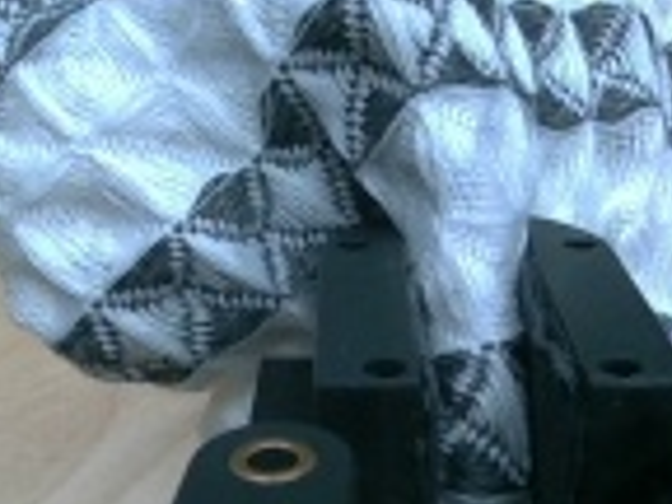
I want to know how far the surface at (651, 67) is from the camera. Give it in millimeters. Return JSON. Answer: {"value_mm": 118}
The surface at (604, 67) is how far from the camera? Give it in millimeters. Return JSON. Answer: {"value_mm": 117}
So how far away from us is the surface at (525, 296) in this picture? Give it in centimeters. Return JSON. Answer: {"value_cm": 10.0}
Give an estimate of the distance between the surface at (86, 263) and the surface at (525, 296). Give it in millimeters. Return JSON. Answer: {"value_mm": 45}
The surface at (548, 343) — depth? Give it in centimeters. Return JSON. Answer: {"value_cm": 9.0}
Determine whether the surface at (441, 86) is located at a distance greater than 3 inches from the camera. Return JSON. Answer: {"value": true}
